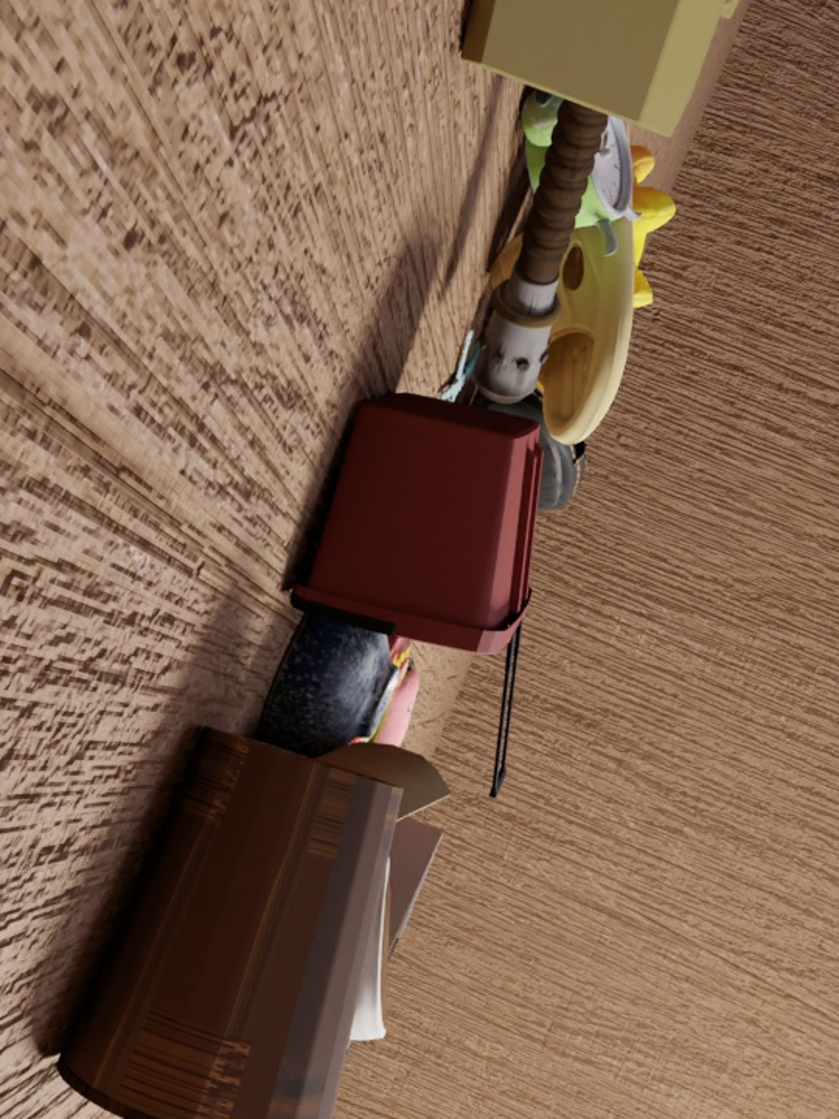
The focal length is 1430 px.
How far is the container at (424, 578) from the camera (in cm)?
78.5
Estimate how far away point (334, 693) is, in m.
0.84
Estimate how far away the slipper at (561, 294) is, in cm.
96.5
